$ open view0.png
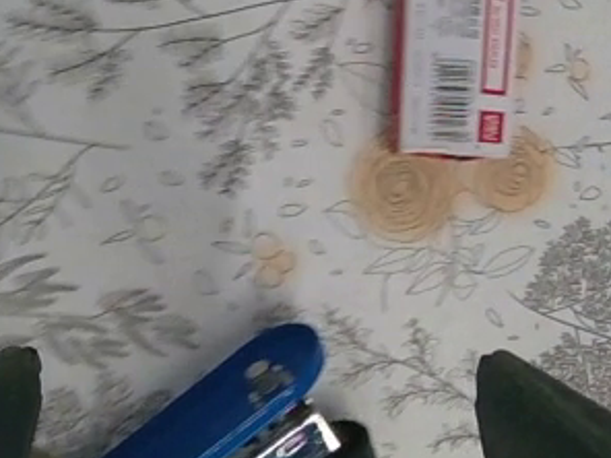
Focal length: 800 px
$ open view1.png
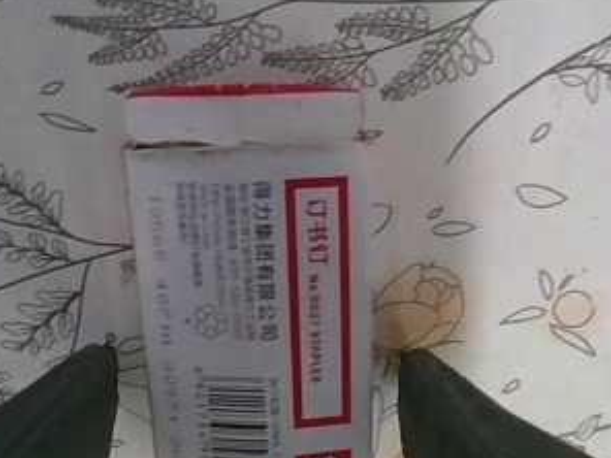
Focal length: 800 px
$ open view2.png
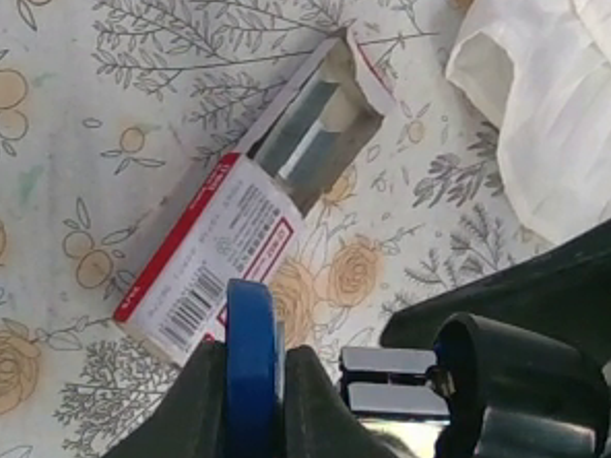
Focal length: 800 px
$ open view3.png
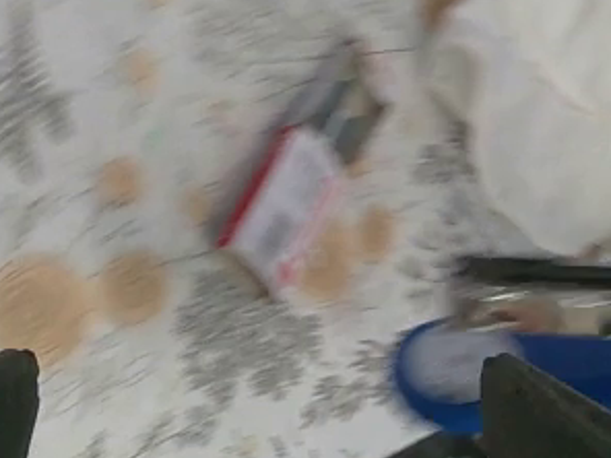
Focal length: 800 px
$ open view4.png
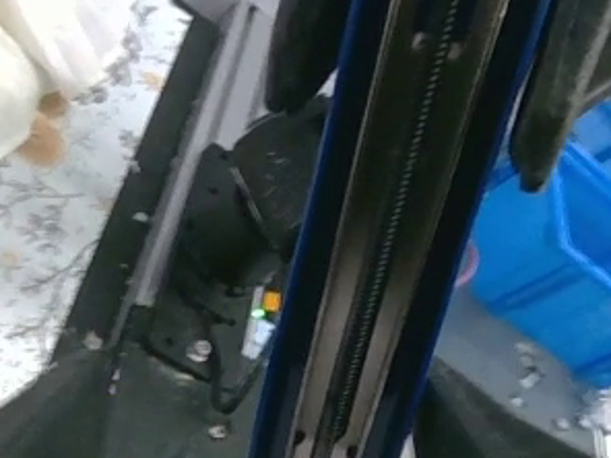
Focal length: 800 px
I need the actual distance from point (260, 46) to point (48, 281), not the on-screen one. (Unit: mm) about 368 millimetres
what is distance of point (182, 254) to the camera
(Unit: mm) about 545 millimetres
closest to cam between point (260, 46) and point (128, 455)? point (128, 455)
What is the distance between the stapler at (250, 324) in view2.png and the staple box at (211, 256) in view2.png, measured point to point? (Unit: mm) about 137 millimetres
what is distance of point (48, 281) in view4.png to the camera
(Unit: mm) about 478 millimetres
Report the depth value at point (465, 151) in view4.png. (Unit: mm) about 103 millimetres
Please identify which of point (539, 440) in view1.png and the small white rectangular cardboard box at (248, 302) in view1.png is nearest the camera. point (539, 440) in view1.png
